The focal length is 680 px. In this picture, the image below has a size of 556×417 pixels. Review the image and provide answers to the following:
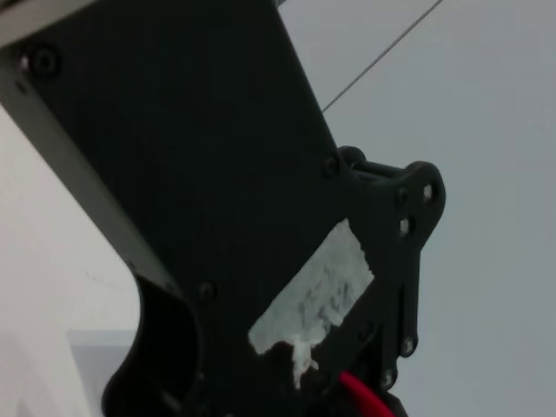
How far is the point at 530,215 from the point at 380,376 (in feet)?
0.783

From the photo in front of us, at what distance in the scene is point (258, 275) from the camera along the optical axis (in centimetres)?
13.2

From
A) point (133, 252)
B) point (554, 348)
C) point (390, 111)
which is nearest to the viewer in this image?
point (133, 252)

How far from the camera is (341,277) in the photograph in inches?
5.85

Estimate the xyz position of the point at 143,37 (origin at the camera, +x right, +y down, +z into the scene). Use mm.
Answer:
(-20, -26, 103)

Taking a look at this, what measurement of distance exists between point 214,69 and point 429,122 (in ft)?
1.139

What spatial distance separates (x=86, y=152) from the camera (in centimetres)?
10.2

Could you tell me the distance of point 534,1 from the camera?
0.412 m

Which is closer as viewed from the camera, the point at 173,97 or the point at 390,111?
the point at 173,97

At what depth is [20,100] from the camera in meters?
0.103

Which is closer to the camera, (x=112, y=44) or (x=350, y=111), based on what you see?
(x=112, y=44)

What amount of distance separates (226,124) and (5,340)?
0.298 m

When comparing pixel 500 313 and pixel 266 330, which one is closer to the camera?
pixel 266 330

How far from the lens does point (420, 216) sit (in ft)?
0.532

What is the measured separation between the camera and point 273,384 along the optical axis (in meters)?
0.143

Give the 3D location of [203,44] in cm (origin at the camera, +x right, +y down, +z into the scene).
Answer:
(-1.2, -2.6, 11.0)

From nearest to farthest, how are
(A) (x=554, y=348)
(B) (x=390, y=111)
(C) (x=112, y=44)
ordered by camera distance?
(C) (x=112, y=44) → (A) (x=554, y=348) → (B) (x=390, y=111)

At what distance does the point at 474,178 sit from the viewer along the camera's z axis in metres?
0.407

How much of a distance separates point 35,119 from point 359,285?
80mm

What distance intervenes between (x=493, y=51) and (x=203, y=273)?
0.349 m

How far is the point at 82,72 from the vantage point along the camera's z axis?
9.8 centimetres

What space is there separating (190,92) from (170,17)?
0.040 ft

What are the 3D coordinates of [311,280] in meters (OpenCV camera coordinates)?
(0.007, 0.015, 0.142)
